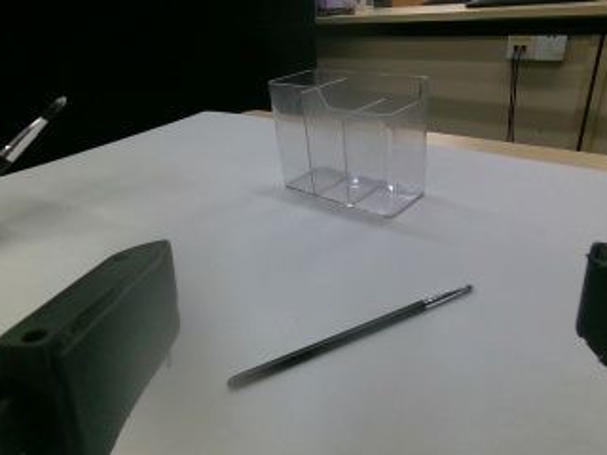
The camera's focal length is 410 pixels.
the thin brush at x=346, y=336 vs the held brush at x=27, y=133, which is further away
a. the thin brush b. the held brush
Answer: b
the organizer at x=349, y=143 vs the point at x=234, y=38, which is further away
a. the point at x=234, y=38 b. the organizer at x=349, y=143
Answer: a
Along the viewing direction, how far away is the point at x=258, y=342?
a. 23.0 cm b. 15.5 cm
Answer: a
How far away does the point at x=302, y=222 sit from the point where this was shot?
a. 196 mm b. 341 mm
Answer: b
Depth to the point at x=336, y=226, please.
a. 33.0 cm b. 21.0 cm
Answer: a
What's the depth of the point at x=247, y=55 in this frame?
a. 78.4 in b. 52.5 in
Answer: b
